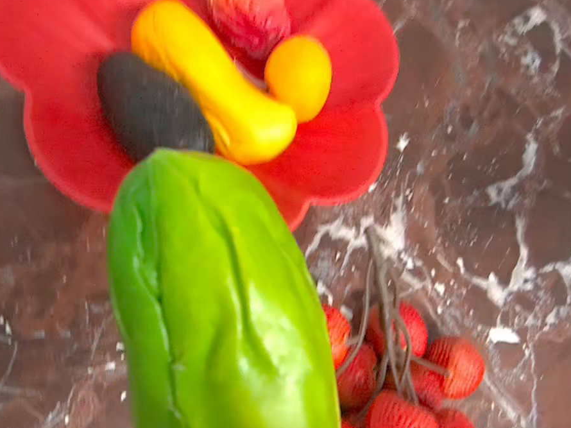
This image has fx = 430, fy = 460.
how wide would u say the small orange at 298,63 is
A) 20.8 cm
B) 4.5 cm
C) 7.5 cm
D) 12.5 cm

B

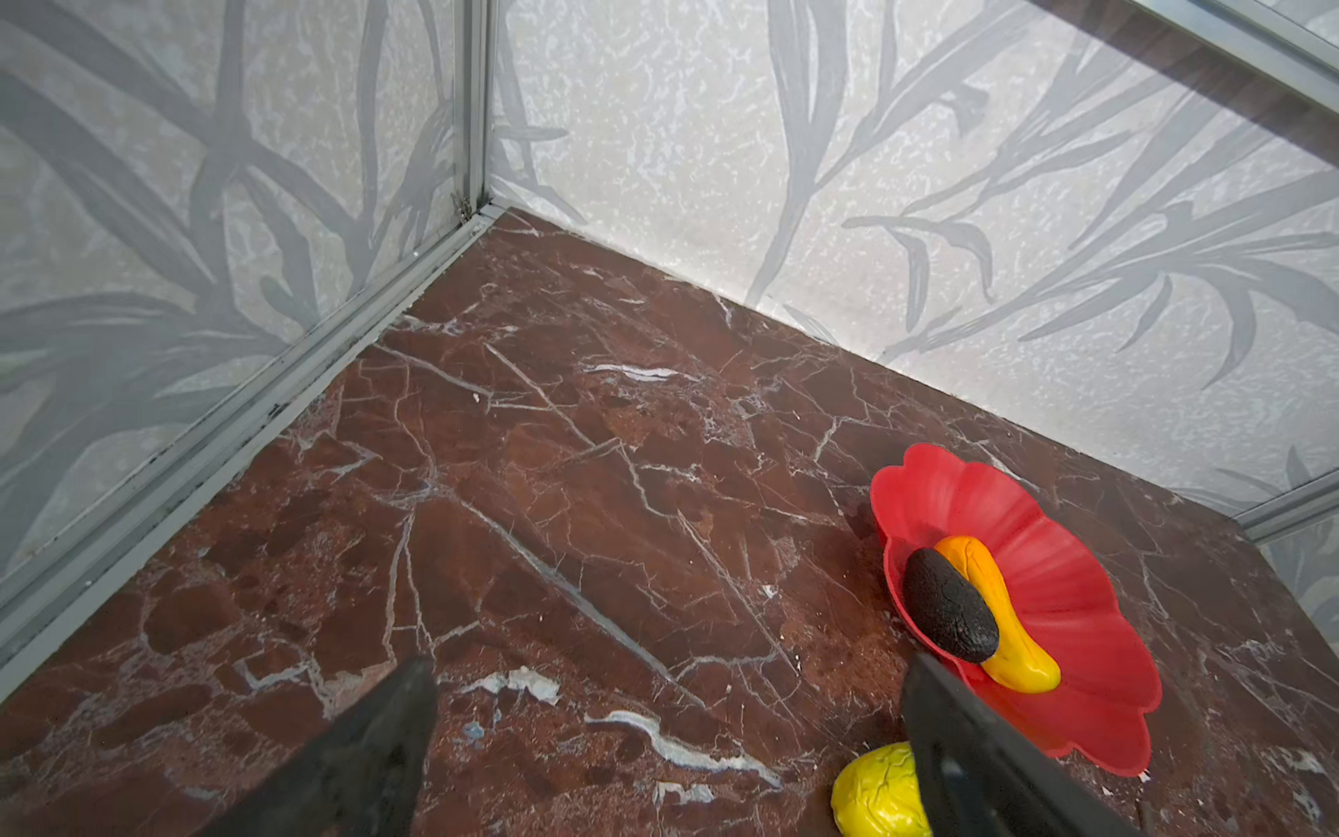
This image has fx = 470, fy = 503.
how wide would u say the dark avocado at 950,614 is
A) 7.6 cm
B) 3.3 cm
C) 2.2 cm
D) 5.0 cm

D

